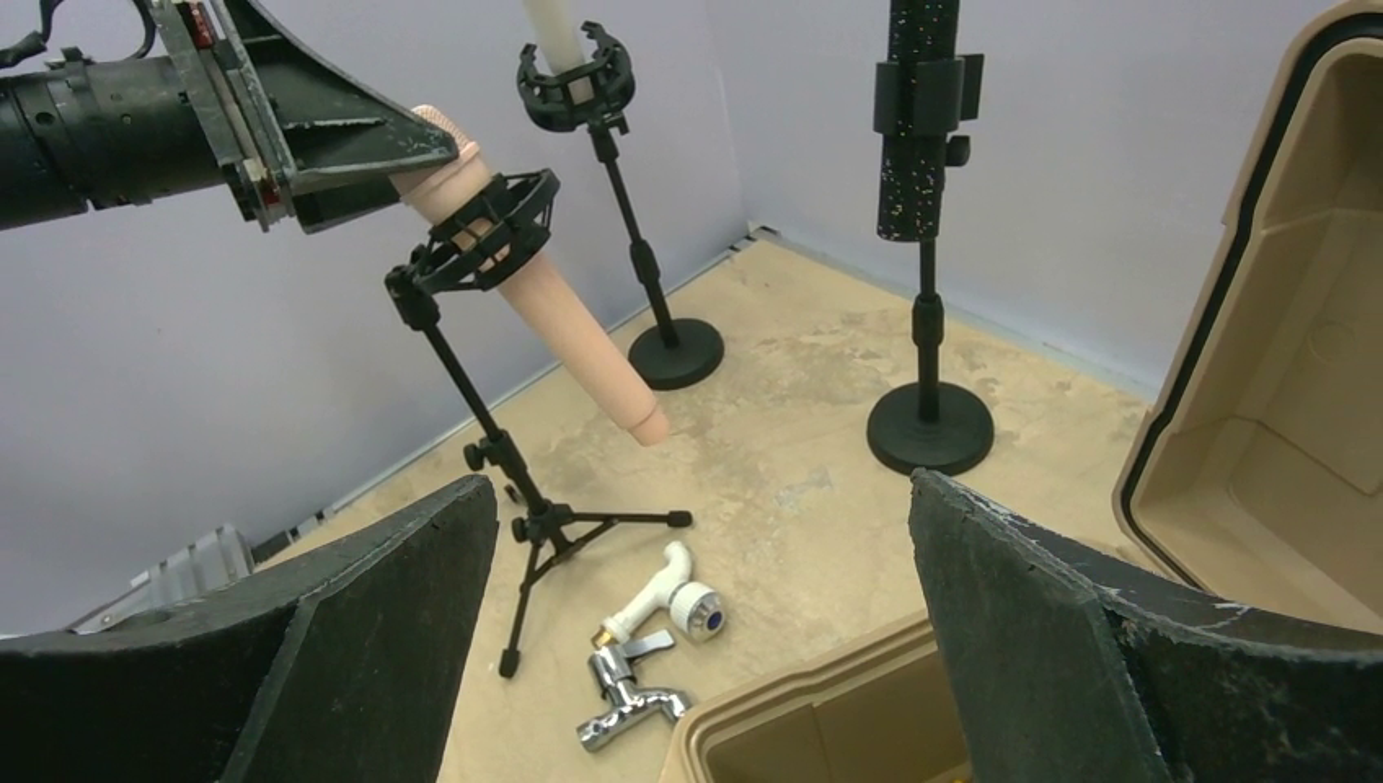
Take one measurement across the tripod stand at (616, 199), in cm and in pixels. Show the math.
True span ≈ 32.4 cm
Endpoints: (573, 70), (679, 389)
Span in pixels = √((679 − 573)² + (389 − 70)²) = 336 px
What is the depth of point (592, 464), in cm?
71.0
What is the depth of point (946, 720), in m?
0.38
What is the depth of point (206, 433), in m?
0.69
